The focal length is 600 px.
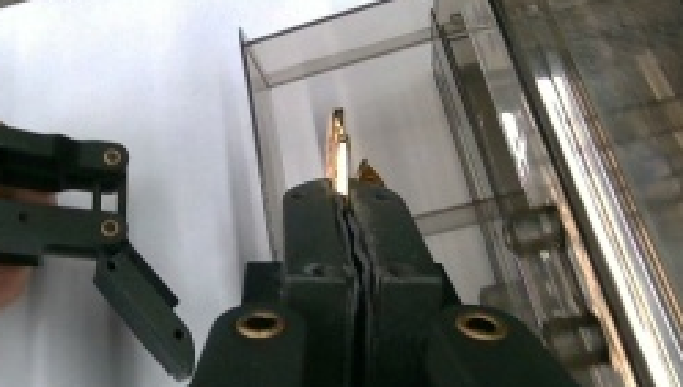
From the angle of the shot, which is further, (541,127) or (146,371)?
(146,371)

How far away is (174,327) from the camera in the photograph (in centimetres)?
17.0

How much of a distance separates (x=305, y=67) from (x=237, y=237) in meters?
0.075

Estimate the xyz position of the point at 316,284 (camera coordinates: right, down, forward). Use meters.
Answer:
(-0.003, 0.011, 0.075)

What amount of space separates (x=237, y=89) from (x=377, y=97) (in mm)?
65

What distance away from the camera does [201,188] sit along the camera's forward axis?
256 mm

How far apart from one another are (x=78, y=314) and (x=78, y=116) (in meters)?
0.099

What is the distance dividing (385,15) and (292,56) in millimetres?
36

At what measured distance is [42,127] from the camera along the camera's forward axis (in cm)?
27.9

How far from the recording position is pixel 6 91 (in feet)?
0.953

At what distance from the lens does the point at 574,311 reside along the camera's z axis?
0.132 m

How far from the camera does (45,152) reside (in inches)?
6.69

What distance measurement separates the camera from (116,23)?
0.299 metres

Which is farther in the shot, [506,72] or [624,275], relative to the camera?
[506,72]

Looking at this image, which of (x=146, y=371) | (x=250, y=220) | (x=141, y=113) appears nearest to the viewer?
(x=146, y=371)

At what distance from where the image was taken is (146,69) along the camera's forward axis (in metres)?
0.285

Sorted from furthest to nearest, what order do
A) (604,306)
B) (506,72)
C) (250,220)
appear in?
(250,220) → (506,72) → (604,306)

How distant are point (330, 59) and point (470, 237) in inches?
3.37

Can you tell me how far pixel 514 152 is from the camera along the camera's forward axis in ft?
0.540

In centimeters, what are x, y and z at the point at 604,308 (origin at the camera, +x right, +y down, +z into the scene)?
(5.0, 2.2, 12.1)

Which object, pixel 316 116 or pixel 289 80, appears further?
pixel 316 116

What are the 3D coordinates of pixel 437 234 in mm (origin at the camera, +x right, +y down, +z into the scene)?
(36, 16, 234)

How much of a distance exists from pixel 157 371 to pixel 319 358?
171 mm
